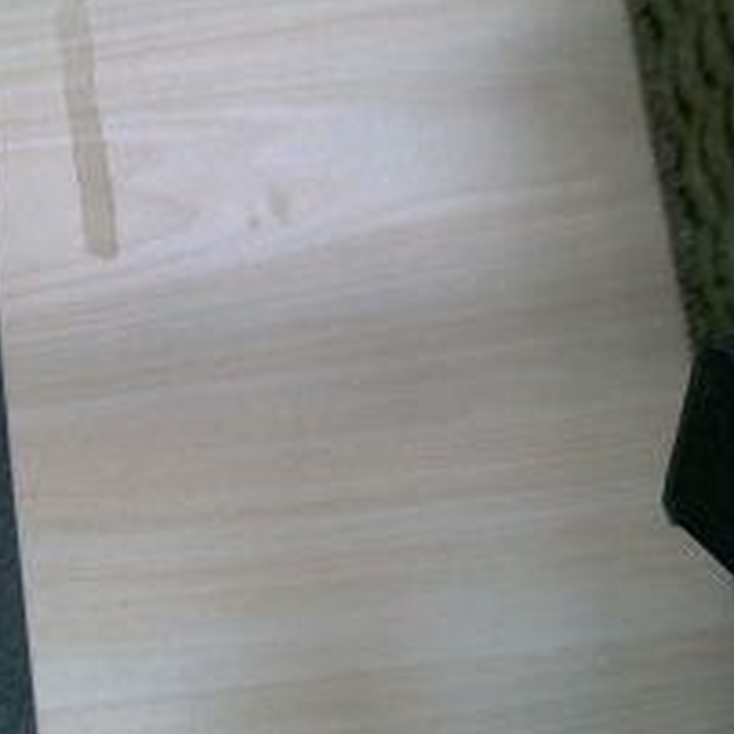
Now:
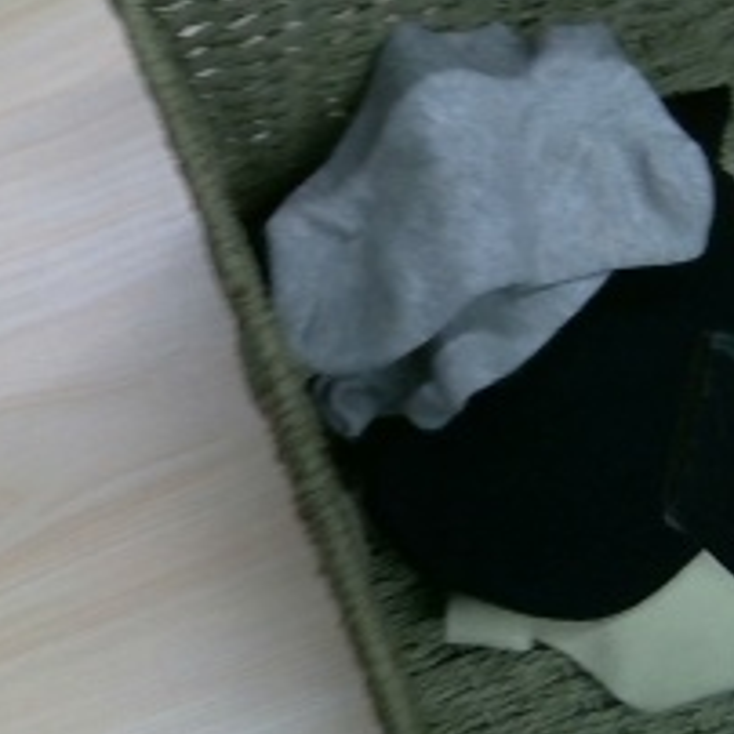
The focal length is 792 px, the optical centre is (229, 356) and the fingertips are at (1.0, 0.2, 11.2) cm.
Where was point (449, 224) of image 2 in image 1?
out of view
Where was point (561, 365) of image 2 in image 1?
out of view
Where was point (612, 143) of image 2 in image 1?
out of view
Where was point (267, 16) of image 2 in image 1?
out of view
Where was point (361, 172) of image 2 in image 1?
out of view
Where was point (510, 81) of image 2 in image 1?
out of view
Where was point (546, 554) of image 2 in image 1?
out of view
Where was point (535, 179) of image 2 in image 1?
out of view
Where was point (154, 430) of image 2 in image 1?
[510, 152]
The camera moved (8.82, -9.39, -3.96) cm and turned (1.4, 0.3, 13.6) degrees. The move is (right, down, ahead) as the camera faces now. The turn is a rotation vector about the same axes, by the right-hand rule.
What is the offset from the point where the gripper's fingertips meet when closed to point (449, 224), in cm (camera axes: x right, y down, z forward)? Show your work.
In image 1: out of view, so can't triangulate
Estimated depth ~ 17.8 cm
Right of the camera = (x - centre x) * depth / focal length = (449 - 229) * 17.8 / 792 = 4.9 cm
Down from the camera = (y - centre y) * depth / focal length = (224 - 356) * 17.8 / 792 = -3.0 cm
Offset = (right, down, depth) - fingertips = (4.9, -3.0, 17.8) - (1.0, 0.2, 11.2) = (3.9, -3.2, 6.6) cm
Between the fingers? no
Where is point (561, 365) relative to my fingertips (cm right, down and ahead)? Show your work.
In image 1: out of view, so can't triangulate
Estimated depth ~ 21.3 cm
Right of the camera = (x - centre x) * depth / focal length = (561 - 229) * 21.3 / 792 = 8.9 cm
Down from the camera = (y - centre y) * depth / focal length = (365 - 356) * 21.3 / 792 = 0.2 cm
Offset = (right, down, depth) - fingertips = (8.9, 0.2, 21.3) - (1.0, 0.2, 11.2) = (7.9, 0.0, 10.1) cm
Between the fingers? no
